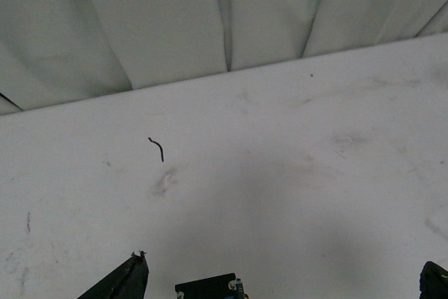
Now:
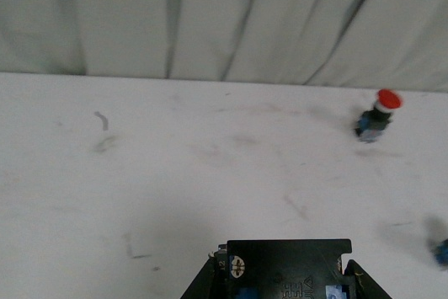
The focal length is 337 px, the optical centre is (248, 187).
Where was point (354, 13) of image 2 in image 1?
out of view
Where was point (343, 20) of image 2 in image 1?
out of view
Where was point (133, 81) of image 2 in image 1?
[187, 84]
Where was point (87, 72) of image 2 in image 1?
[132, 86]
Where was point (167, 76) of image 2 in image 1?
[229, 67]
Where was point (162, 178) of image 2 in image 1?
[245, 219]
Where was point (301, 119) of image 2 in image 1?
[423, 90]
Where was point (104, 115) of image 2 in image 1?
[159, 141]
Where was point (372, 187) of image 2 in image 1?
out of view
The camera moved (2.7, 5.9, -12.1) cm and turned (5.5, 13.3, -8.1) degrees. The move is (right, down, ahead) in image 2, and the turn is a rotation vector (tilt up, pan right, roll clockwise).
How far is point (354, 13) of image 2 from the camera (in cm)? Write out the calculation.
In image 1: out of view, so can't triangulate
Estimated depth ≈ 45.1 cm
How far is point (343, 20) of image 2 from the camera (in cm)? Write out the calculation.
In image 1: out of view, so can't triangulate
Estimated depth ≈ 45.3 cm
